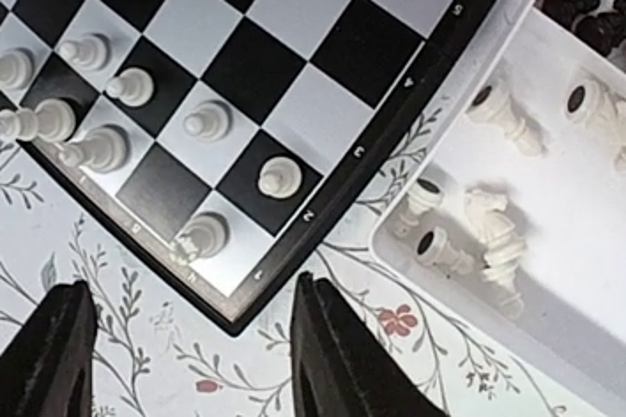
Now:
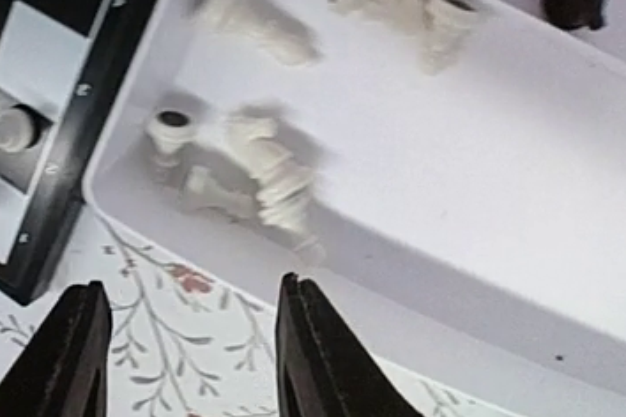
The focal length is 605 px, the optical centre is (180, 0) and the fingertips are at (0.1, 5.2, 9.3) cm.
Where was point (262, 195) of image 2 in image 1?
[489, 257]
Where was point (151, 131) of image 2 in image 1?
[410, 194]
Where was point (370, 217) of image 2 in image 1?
[555, 283]
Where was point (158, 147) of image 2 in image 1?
[409, 208]
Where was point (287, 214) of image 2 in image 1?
[504, 274]
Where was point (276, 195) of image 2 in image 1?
[502, 258]
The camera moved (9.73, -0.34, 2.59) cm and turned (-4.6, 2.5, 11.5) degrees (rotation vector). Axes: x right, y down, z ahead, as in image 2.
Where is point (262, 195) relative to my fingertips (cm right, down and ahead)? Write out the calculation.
Match in image 1: (489, 257)
Lens distortion: too large to triangulate
Estimated depth ≈ 17.7 cm
Right of the camera ≈ 2.5 cm
Down from the camera ≈ 6.0 cm
Offset = (right, down, depth) - fingertips = (2.5, 6.0, 17.7) - (0.1, 5.2, 9.3) = (2.4, 0.8, 8.4) cm
Between the fingers? no
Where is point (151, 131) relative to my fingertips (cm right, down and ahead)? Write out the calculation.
Match in image 1: (410, 194)
Lens distortion: too large to triangulate
Estimated depth ≈ 18.9 cm
Right of the camera = (x - centre x) * depth / focal length = (151 - 180) * 18.9 / 605 = -0.9 cm
Down from the camera = (y - centre y) * depth / focal length = (131 - 0) * 18.9 / 605 = 4.1 cm
Offset = (right, down, depth) - fingertips = (-0.9, 4.1, 18.9) - (0.1, 5.2, 9.3) = (-1.0, -1.1, 9.6) cm
Between the fingers? no
